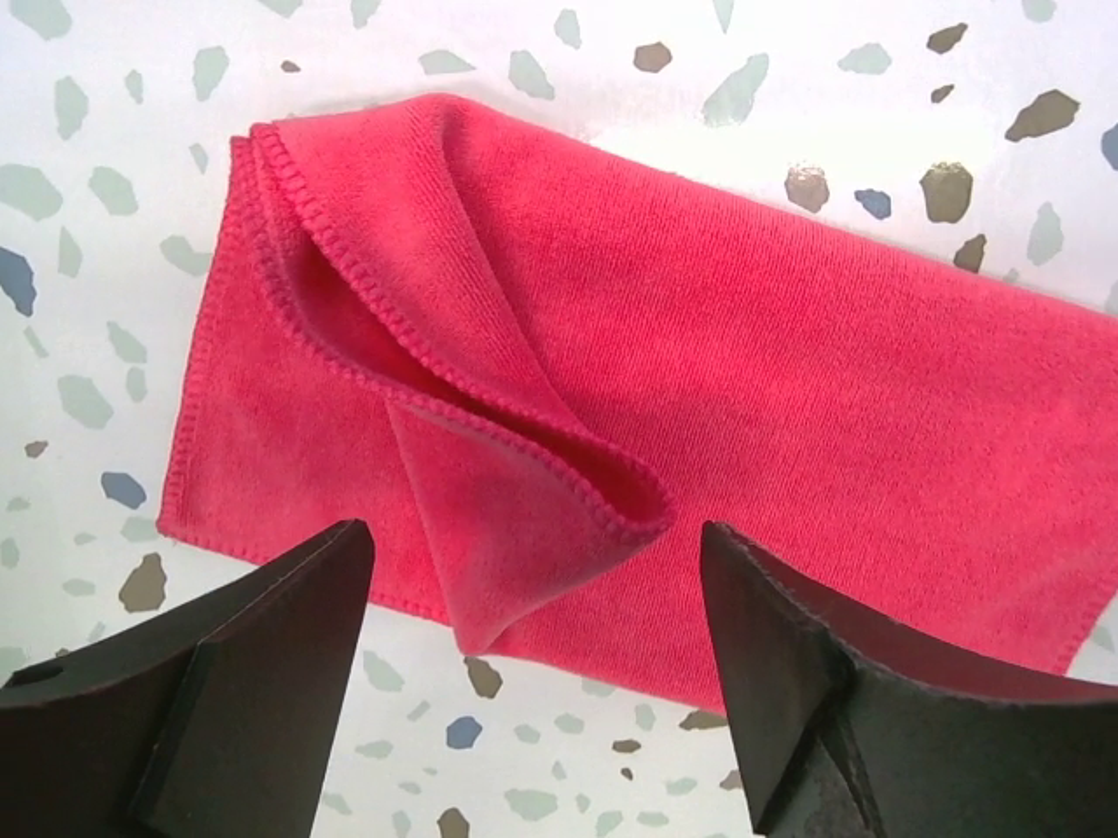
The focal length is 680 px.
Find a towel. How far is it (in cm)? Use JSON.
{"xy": [491, 339], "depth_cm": 18.0}
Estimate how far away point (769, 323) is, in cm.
19.0
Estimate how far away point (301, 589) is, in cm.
10.7
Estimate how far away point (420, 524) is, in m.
0.219
